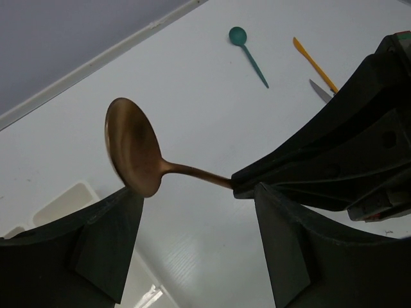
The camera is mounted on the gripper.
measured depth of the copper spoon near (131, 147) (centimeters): 12
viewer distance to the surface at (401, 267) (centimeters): 4
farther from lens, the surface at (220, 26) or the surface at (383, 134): surface at (220, 26)
